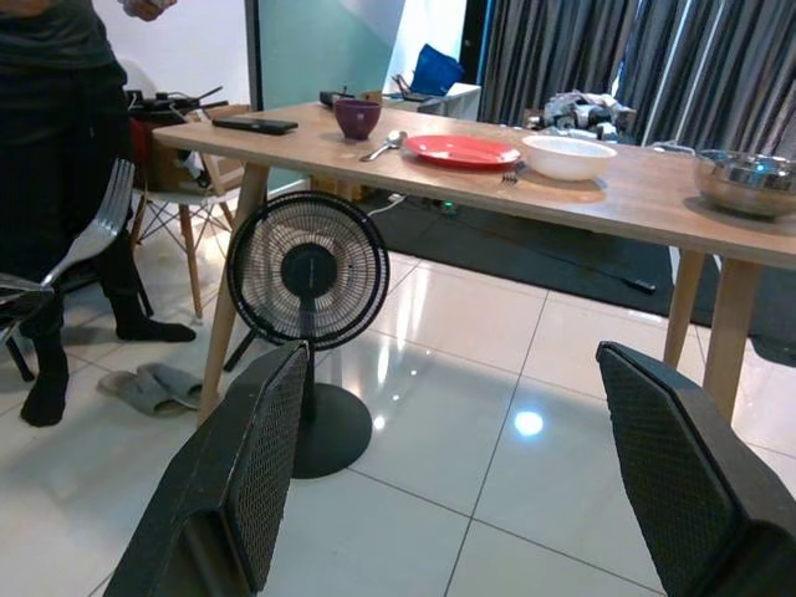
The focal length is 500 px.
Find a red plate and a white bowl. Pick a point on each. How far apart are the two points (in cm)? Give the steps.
Red plate: pixel (445, 149), depth ~ 87.5 cm
White bowl: pixel (562, 158), depth ~ 81.0 cm
Offset in the image plane ~ 18.7 cm
Depth offset = 87.5 - 81.0 = 6.5 cm
Total distance = sqrt(offset in the image plane**2 + depth offset**2) = sqrt(18.7**2 + 6.5**2) = 19.8 cm
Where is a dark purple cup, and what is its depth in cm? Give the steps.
Position in the image: (357, 117)
Edges: (336, 117), (377, 122)
Span in the image = sqrt((377 - 336)**2 + (122 - 117)**2) = 41 px
True span ~ 8.1 cm
Distance from the camera = focal length * true span / span in the image = 500 * 8.1 / 41 = 98.8 cm
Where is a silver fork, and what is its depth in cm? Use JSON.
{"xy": [108, 220], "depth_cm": 114.2}
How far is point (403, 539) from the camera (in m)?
0.968
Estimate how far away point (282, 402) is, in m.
0.091
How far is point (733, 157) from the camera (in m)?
0.767
